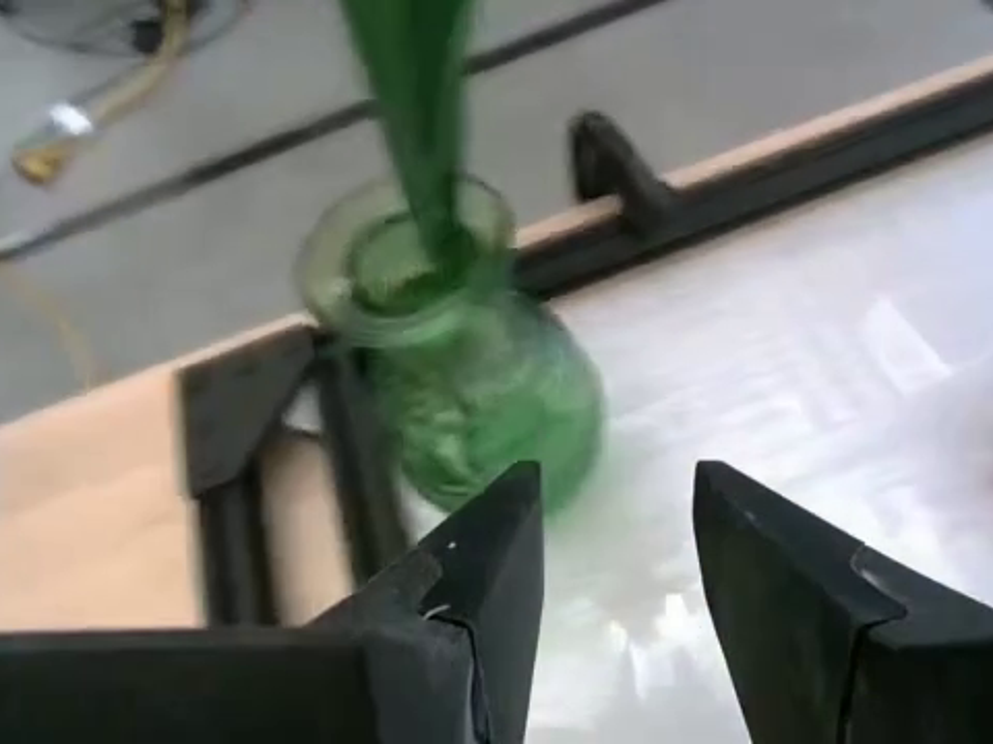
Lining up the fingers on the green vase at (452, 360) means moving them four centimetres to the left and zero centimetres up.
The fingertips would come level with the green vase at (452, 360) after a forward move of seven centimetres.
